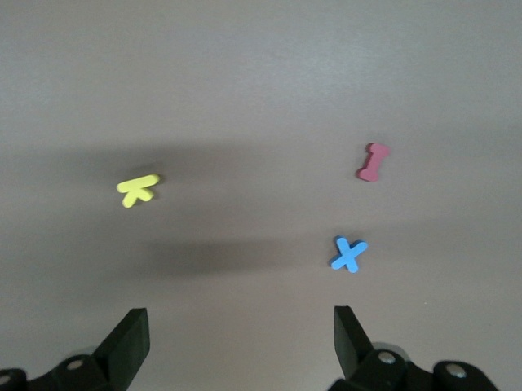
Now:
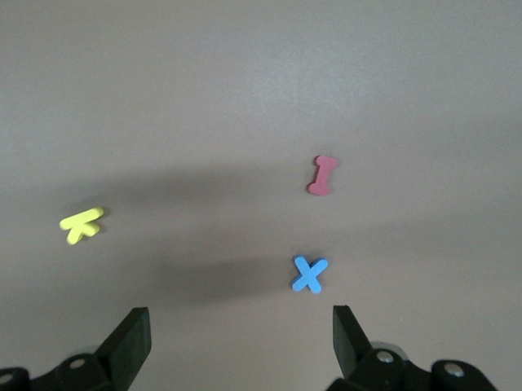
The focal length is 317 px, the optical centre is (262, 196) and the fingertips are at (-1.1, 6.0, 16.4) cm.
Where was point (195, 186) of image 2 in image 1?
[250, 162]
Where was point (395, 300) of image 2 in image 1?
[423, 286]
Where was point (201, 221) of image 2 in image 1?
[252, 196]
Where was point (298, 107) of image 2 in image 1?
[359, 94]
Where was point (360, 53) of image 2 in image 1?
[425, 46]
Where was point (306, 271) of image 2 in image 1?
[346, 251]
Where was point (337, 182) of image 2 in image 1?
[386, 170]
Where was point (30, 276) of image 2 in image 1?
[84, 235]
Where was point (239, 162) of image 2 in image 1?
[295, 142]
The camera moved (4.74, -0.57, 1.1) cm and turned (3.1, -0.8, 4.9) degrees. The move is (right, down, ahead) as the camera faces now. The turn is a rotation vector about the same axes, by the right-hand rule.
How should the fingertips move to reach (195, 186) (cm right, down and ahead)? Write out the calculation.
In image 1: (250, 162)
Lens distortion: small
With the camera's turn undone = (250, 162) rotated by (-3.1, 0.8, -4.9) degrees = (252, 180)
Disparity in x = 252 - 195 = 57 px
Pixels from centre = 252 - 262 = -10 px
Depth = (focal length * move right - pixels from centre * move ahead) / disparity = (317 * 4.74 - (-10) * 1.1) / 57 = (1502.58 - (-11)) / 57 = 1513.58 / 57 = 26.6 cm
Right of the camera = (x - centre x) * depth / focal length = (195 - 262) * 26.6 / 317 = -5.6 cm
Down from the camera = (y - centre y) * depth / focal length = (186 - 196) * 26.6 / 317 = -0.8 cm
Offset = (right, down, depth) - fingertips = (-5.6, -0.8, 26.6) - (-1.1, 6.0, 16.4) = (-4.5, -6.8, 10.2) cm
Would closing now pinch that exact spot? no
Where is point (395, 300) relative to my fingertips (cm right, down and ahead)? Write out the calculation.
In image 1: (423, 286)
Lens distortion: small
With the camera's turn undone = (423, 286) rotated by (-3.1, 0.8, -4.9) degrees = (439, 291)
Disparity in x = 439 - 395 = 44 px
Pixels from centre = 439 - 262 = 177 px
Depth = (focal length * move right - pixels from centre * move ahead) / disparity = (317 * 4.74 - 177 * 1.1) / 44 = (1502.58 - 194.7) / 44 = 1307.88 / 44 = 29.7 cm
Right of the camera ≈ 12.6 cm
Down from the camera ≈ 9.9 cm
Offset = (right, down, depth) - fingertips = (12.6, 9.9, 29.7) - (-1.1, 6.0, 16.4) = (13.7, 3.9, 13.3) cm
Would closing now pinch that exact spot? no
